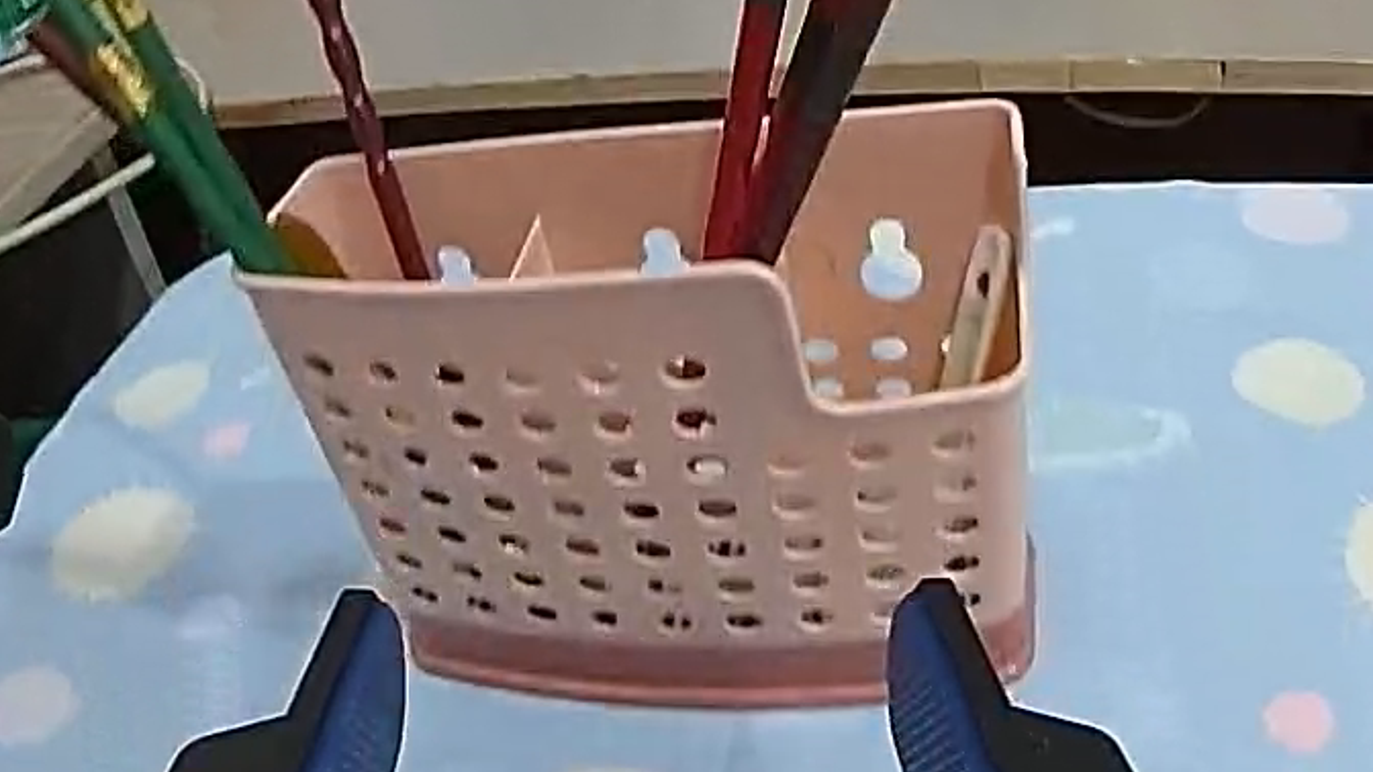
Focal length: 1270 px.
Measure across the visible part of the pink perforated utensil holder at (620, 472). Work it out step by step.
Physical size ~ 16.0 cm
Edge pixels: (625, 130), (672, 706)
Apparent size = sqrt((672 - 625)**2 + (706 - 130)**2) = 578 px
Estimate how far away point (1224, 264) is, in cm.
45.9
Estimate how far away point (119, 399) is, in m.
0.53
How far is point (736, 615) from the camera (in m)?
0.32
